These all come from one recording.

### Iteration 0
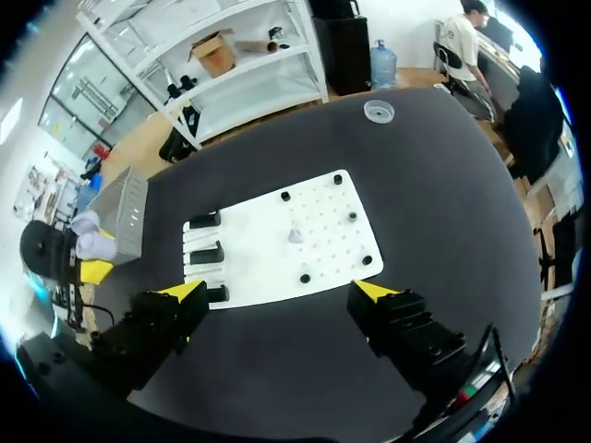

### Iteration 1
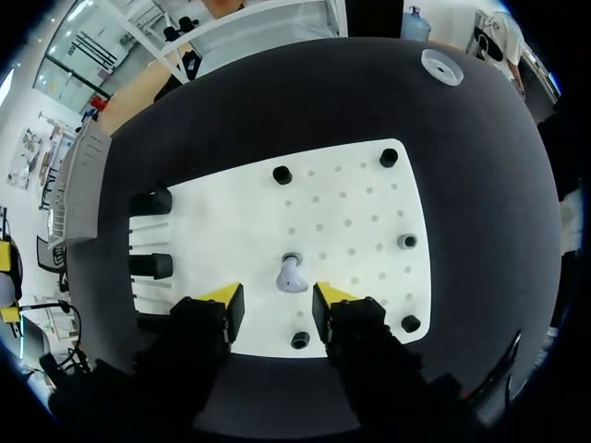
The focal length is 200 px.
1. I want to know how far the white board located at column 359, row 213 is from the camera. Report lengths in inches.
5.1
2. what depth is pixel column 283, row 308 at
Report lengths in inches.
5.1
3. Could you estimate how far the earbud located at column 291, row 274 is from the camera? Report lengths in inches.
4.1
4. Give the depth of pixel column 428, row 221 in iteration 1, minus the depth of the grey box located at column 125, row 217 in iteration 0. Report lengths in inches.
-7.9
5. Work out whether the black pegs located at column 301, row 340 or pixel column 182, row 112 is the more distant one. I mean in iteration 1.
pixel column 182, row 112
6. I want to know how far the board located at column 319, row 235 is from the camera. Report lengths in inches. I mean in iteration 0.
10.1
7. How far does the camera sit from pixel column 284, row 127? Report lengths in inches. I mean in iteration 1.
6.4
